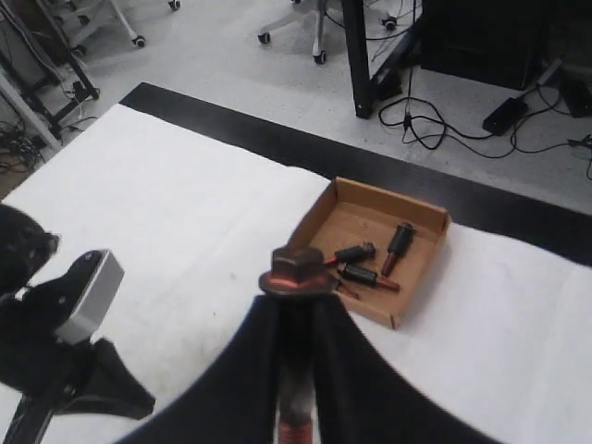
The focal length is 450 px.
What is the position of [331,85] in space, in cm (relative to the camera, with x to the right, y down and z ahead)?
(15.3, -49.7, 194.8)

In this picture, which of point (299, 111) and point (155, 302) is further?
point (299, 111)

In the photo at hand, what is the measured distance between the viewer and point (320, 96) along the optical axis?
1.92 m

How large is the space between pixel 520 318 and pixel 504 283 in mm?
42

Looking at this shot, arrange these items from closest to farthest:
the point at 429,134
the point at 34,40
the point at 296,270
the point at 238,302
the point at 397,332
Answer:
the point at 296,270 < the point at 397,332 < the point at 238,302 < the point at 429,134 < the point at 34,40

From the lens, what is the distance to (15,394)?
55.7cm

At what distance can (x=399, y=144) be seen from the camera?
1.66 m

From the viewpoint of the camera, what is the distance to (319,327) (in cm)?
10.0

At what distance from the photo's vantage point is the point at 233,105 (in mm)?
2001

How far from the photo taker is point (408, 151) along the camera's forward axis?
162.8 centimetres

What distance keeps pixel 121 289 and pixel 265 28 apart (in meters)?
1.90

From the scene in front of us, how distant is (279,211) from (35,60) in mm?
2226

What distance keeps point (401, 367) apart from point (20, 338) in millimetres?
351

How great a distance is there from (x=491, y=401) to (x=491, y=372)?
28mm

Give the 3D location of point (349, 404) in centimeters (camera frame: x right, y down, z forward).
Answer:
(0.8, 3.1, 7.1)

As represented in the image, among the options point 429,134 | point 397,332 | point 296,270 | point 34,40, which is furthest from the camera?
point 34,40

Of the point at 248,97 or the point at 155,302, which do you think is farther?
the point at 248,97

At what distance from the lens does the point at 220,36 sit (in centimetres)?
238.8

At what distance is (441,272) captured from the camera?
1.760 feet

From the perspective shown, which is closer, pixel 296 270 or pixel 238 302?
pixel 296 270

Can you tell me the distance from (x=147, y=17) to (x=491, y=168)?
7.077ft

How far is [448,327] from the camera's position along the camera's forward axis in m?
0.49

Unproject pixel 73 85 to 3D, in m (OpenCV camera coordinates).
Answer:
(-1.137, -0.596, 2.351)
